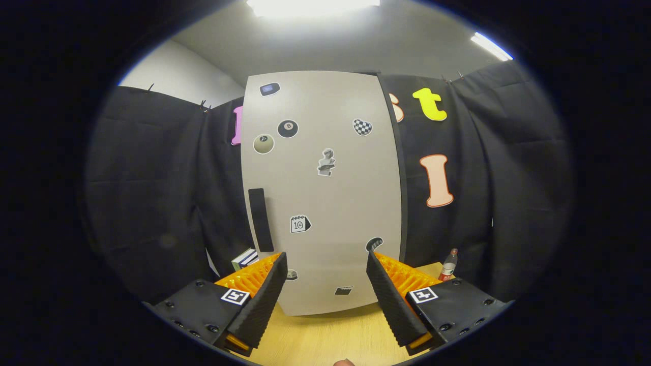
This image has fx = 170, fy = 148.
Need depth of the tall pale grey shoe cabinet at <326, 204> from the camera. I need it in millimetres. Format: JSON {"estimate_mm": 333}
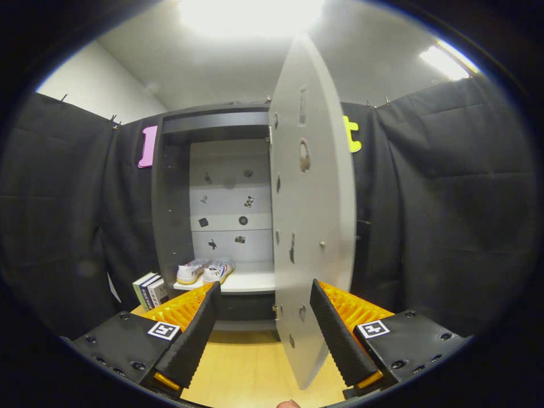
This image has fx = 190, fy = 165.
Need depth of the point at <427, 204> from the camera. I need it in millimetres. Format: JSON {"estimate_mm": 626}
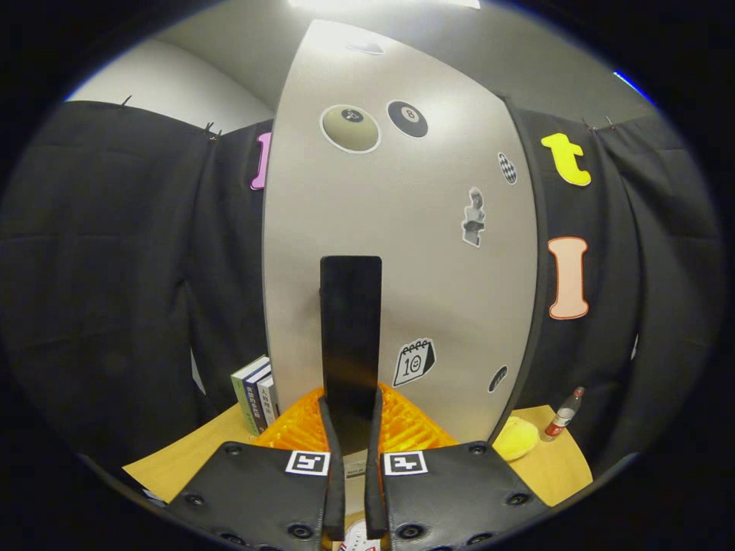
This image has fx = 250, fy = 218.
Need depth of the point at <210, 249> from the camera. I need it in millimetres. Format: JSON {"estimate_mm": 701}
